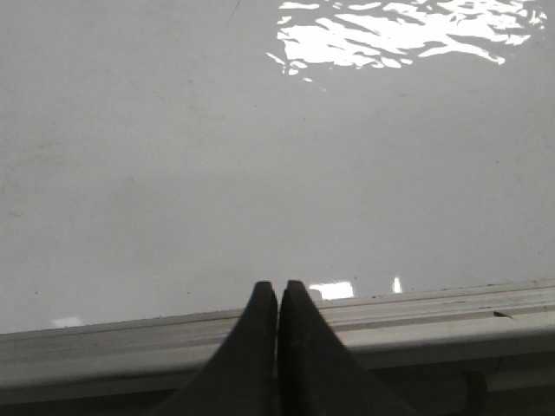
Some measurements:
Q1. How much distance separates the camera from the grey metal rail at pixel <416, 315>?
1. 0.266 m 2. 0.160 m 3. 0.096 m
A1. 2.

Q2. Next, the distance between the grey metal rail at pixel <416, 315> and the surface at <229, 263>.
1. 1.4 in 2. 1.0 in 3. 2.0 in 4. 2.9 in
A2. 4.

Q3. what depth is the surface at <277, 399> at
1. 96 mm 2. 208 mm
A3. 1.

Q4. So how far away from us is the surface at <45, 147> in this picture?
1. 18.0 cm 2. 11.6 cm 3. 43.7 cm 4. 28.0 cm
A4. 1.

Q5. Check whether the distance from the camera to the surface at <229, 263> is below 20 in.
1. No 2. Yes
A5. 2.

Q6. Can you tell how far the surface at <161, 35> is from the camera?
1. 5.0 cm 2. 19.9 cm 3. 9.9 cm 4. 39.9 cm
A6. 2.

